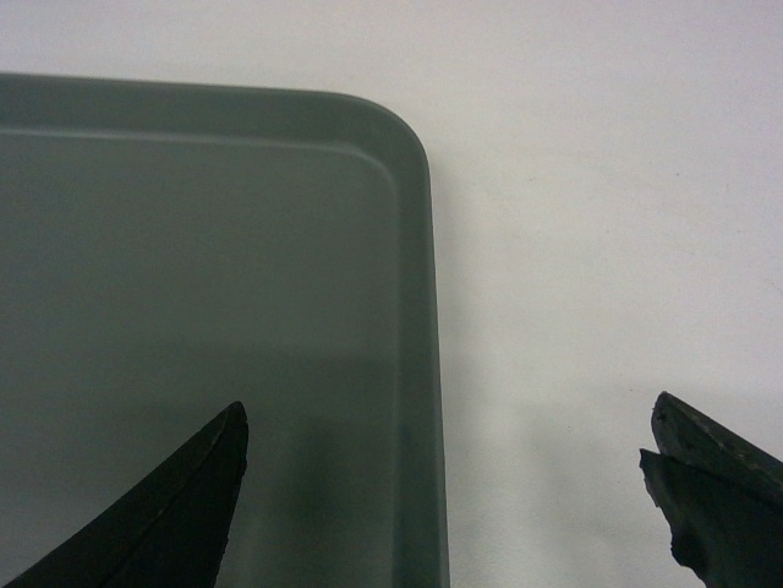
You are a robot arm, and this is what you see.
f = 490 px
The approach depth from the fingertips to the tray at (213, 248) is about 6.5 cm.
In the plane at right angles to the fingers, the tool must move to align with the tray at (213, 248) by 6.9 cm left and 0.8 cm up.
